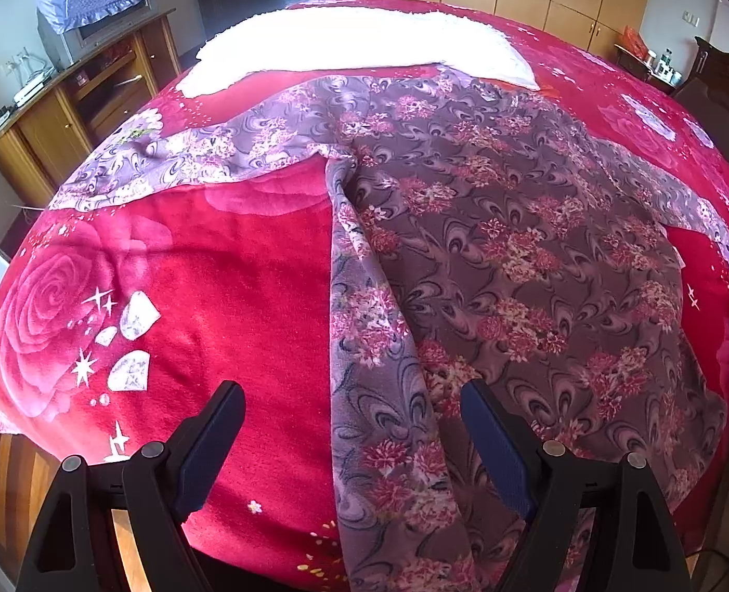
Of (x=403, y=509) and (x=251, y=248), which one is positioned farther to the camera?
(x=251, y=248)

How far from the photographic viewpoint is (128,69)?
95.6 centimetres

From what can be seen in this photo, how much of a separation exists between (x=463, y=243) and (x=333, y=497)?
20.8cm

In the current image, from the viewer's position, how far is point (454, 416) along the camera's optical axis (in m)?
0.179

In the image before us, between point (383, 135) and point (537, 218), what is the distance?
0.599ft

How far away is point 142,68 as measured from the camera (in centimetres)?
99.7

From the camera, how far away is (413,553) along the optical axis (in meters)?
0.133

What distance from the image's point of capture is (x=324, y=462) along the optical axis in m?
0.176

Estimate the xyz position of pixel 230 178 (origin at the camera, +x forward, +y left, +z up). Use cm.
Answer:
(28.9, 13.3, 11.7)

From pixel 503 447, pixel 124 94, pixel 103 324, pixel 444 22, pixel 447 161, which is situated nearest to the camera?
pixel 503 447

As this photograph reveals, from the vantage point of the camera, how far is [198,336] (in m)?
0.211

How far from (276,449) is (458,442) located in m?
0.109

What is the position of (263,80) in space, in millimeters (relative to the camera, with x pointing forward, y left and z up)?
(398, 151, 329)

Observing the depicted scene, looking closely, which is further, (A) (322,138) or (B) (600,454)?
(A) (322,138)

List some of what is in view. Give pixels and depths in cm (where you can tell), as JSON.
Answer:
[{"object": "wooden cabinet", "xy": [73, 108]}, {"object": "bed", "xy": [244, 280], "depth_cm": 23.5}]

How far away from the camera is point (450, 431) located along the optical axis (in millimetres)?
174

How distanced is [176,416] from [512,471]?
0.200 meters

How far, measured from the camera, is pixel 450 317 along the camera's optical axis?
21.7cm
